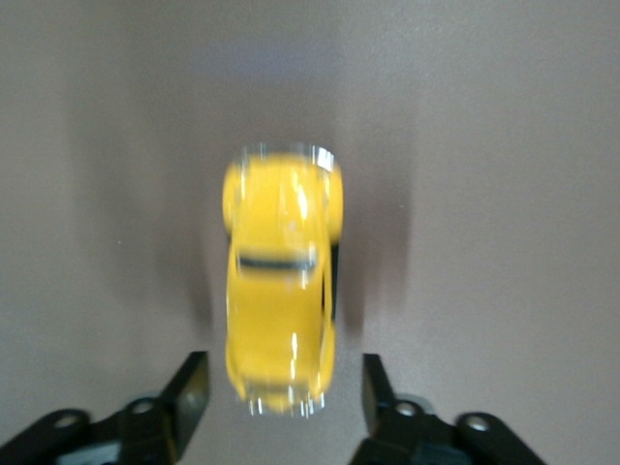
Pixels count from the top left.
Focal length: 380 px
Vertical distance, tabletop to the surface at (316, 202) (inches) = 1.3
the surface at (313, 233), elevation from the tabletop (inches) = 1.4
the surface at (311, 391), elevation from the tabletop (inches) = 1.5
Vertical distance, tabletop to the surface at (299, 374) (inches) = 1.6
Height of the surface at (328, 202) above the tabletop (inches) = 1.1
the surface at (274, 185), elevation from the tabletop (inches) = 1.4
